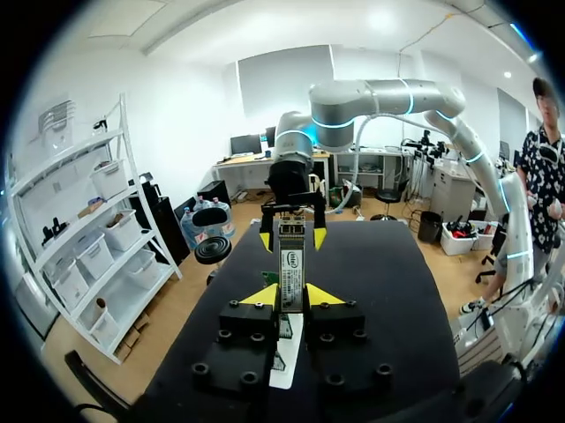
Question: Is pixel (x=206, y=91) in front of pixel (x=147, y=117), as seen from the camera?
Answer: nope

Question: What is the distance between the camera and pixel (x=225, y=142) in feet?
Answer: 10.0

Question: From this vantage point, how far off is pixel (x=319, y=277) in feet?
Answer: 1.7

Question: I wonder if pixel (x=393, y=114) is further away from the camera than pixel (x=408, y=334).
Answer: yep

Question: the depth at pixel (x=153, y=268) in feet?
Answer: 4.1

